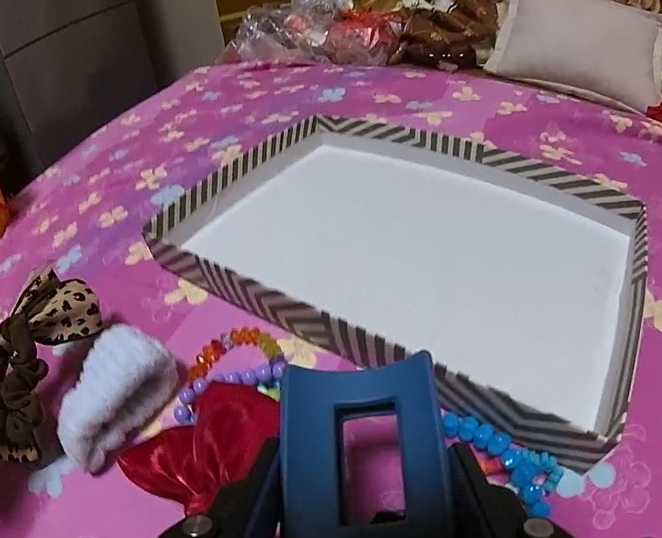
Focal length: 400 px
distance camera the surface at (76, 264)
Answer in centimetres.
34.5 cm
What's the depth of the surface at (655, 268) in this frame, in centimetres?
23.9 cm
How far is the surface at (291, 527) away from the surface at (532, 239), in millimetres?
260 mm
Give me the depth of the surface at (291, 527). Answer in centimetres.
8.8 cm
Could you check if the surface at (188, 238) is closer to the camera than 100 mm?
no
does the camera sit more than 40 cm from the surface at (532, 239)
no
